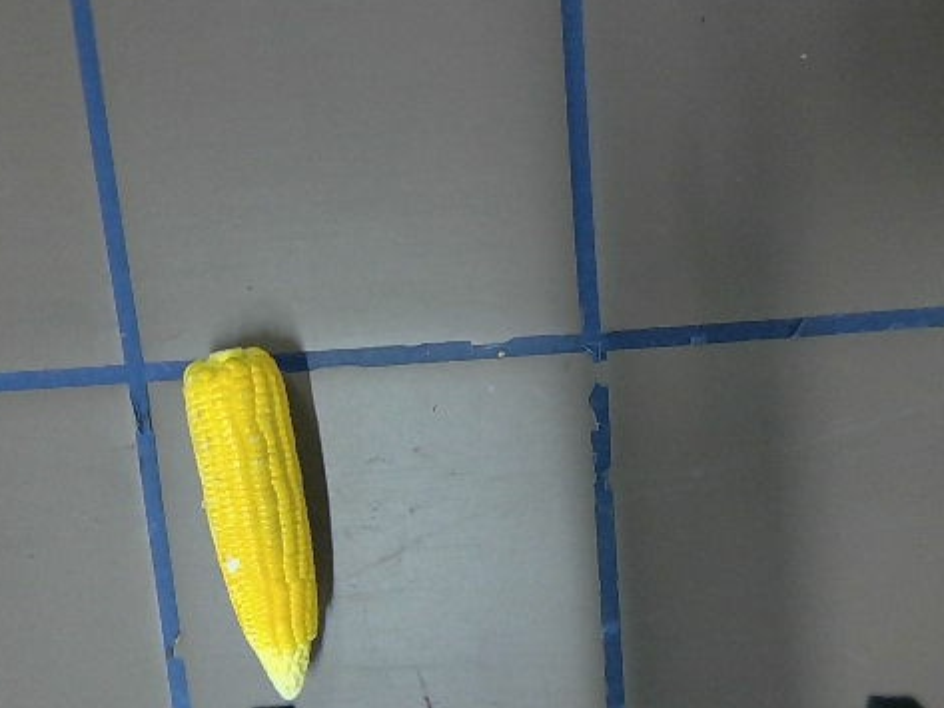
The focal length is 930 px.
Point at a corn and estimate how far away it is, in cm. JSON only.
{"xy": [238, 399], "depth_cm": 45.0}
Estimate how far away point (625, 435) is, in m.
0.488
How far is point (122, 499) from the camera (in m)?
0.507
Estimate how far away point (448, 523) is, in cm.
50.1
